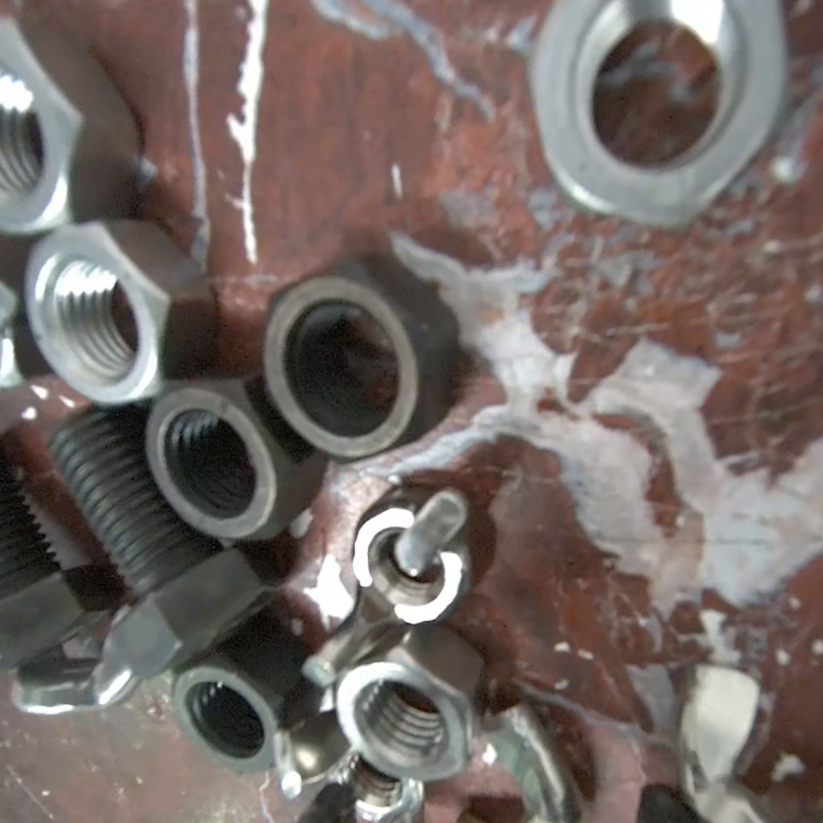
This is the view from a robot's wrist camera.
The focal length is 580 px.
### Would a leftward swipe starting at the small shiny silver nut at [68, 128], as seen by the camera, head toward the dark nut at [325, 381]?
no

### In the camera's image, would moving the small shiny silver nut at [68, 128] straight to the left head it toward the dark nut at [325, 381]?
no

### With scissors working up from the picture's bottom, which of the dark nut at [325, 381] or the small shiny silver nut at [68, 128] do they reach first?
the dark nut

